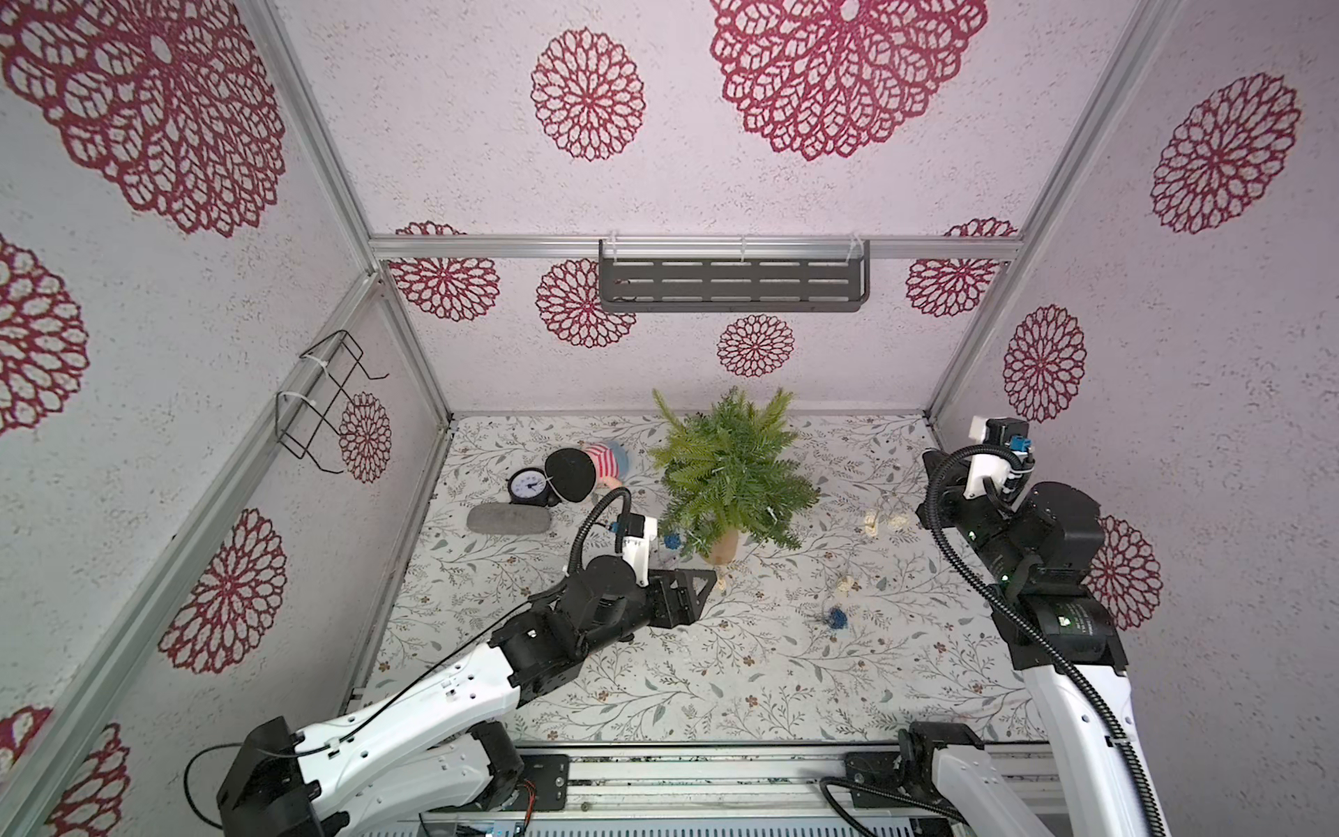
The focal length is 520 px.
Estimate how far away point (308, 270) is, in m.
0.81
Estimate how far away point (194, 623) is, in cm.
61.8
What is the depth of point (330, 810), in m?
0.43
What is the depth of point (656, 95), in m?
0.78
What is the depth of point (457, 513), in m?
1.06
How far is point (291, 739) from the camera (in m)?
0.43
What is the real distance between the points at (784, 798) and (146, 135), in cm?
112.4
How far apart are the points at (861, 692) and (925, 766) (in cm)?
17.7
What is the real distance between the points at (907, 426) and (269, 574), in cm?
126.0
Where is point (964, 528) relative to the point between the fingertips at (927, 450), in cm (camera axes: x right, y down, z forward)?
-0.6, 8.9, -9.3
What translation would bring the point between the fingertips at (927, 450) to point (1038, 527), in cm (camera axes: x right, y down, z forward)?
0.6, 7.6, -19.2
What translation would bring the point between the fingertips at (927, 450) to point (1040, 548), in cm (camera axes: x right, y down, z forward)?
1.1, 9.7, -18.6
